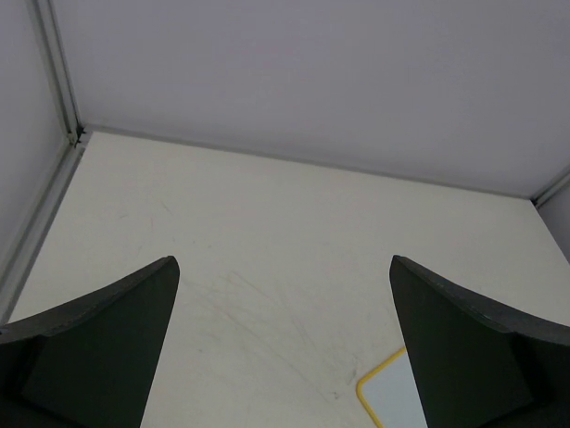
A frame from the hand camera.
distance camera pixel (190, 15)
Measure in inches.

25

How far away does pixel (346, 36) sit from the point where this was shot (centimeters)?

66

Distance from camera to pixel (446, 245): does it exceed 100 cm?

no

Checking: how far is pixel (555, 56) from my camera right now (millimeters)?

693

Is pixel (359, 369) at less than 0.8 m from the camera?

yes

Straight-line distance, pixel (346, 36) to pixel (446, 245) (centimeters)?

48

